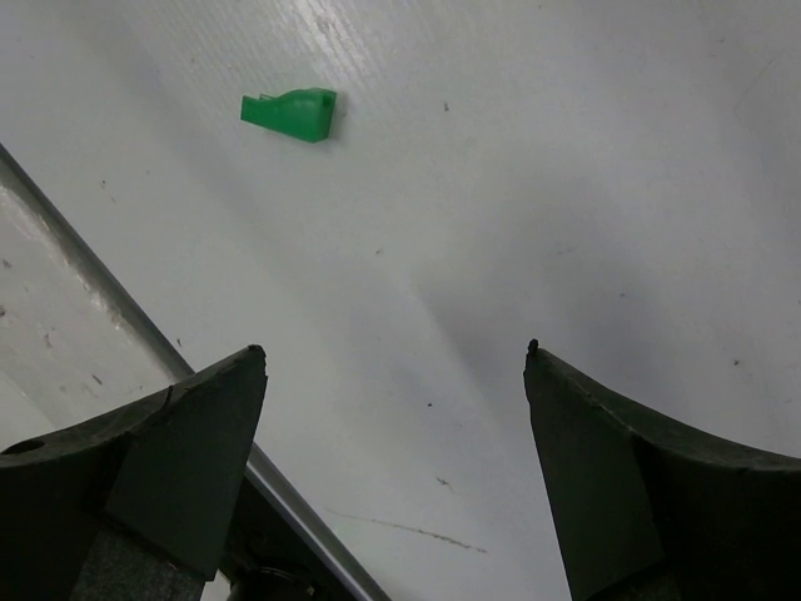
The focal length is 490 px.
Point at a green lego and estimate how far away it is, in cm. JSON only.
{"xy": [298, 113], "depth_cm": 18.9}
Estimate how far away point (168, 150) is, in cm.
22.3
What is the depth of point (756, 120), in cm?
17.0
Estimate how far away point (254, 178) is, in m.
0.219
